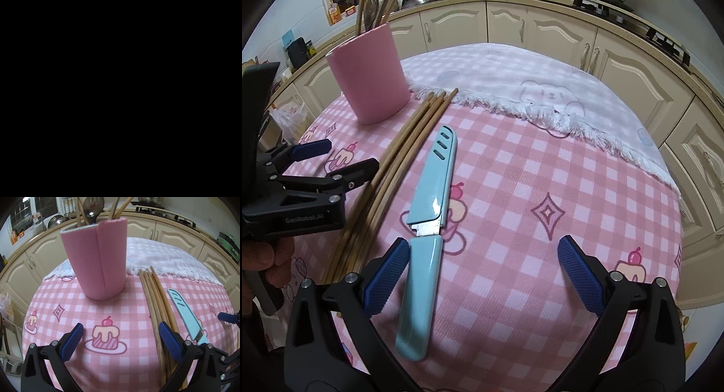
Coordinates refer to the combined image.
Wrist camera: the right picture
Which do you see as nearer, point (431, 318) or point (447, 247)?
point (431, 318)

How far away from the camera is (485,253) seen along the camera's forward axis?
0.378 ft

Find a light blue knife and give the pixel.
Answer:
(431, 210)

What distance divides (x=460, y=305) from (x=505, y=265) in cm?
3.9

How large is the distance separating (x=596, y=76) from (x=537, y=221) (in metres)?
0.721

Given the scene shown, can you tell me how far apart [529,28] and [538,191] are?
958mm

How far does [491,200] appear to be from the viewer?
0.439ft

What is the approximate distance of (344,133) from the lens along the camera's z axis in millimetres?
188

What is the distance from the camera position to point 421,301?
9.3 cm

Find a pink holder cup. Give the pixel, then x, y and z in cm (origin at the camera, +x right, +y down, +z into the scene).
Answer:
(370, 75), at (-11.7, -11.3, 13.9)

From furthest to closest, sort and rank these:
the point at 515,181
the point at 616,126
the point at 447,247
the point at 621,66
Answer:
the point at 621,66, the point at 616,126, the point at 515,181, the point at 447,247

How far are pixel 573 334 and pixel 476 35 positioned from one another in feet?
4.579

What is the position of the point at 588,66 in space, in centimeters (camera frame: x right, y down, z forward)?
(40.6, -46.2, 53.0)

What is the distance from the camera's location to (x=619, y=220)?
117mm

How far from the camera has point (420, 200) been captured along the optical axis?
0.131m

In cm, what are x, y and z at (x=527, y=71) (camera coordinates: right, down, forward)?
(6.0, -15.9, 22.1)

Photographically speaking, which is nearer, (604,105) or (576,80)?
(604,105)

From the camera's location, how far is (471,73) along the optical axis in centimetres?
22.2

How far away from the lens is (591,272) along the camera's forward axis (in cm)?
7.0

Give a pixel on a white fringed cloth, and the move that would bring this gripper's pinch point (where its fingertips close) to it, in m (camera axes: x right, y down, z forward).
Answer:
(543, 87), offset (0.070, -0.156, 0.068)
